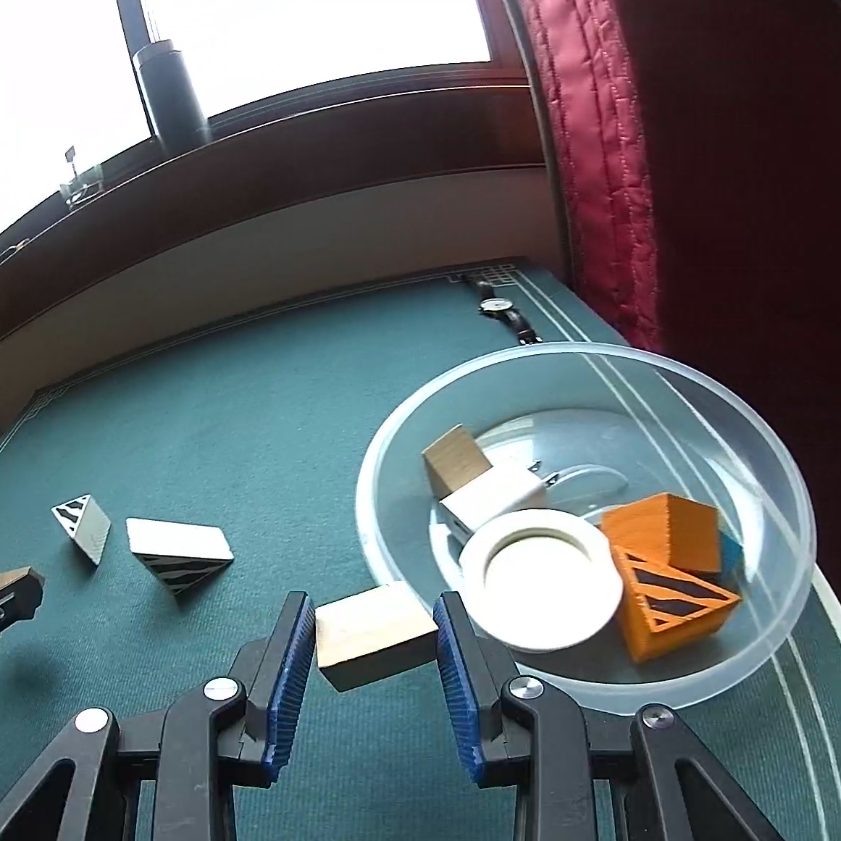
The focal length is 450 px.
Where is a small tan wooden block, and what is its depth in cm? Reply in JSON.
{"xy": [377, 634], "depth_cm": 10.7}
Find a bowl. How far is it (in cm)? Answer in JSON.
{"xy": [626, 424], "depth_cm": 25.0}
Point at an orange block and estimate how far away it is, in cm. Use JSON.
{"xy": [666, 607], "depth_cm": 13.5}
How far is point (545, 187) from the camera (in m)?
0.442
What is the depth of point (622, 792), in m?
0.059
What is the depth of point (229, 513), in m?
0.267
